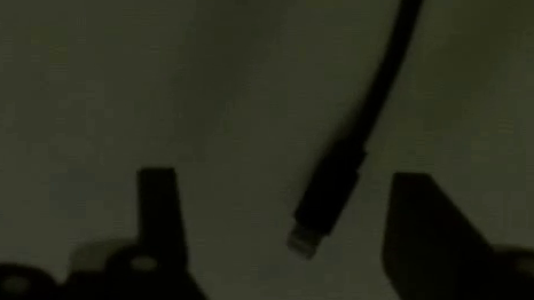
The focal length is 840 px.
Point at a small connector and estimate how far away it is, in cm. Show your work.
Location: (337, 171)
Edge pixels: (297, 252), (352, 144)
Apparent size = √((352 - 297)² + (252 - 144)²) = 121 px
Actual size ≈ 2.9 cm
Distance from the camera = focal length · actual size / apparent size = 840 · 2.9 / 121 = 20.1 cm
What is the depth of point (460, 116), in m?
0.185
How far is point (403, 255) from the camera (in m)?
0.165
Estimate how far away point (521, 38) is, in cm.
17.9
